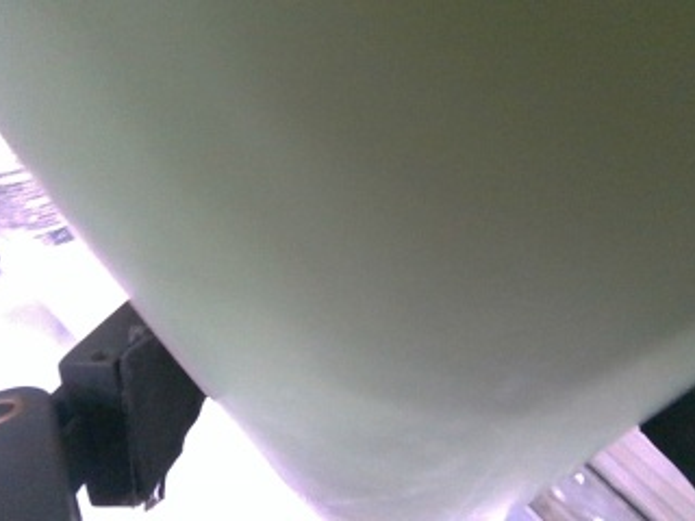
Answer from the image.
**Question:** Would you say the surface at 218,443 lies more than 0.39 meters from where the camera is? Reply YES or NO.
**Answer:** NO

